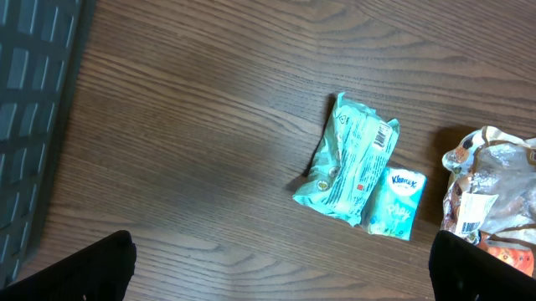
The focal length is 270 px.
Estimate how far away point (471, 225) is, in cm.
28.9
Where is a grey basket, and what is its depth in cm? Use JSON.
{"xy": [43, 24], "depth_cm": 18.7}
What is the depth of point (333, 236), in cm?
31.6
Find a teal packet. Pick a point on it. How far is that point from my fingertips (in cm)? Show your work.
Where the fingertips would meet: pixel (266, 247), depth ~ 9.5 cm
Teal packet: pixel (356, 146), depth ~ 27.4 cm
Forward = object depth - fingertip depth = 27.4 - 9.5 = 17.9 cm
Right of the fingertips ~ 8.8 cm
Down from the fingertips ~ -3.8 cm
Total distance = sqrt(forward**2 + right**2 + down**2) = sqrt(17.9**2 + 8.8**2 + (-3.8)**2) = 20.3 cm
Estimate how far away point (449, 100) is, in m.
0.30
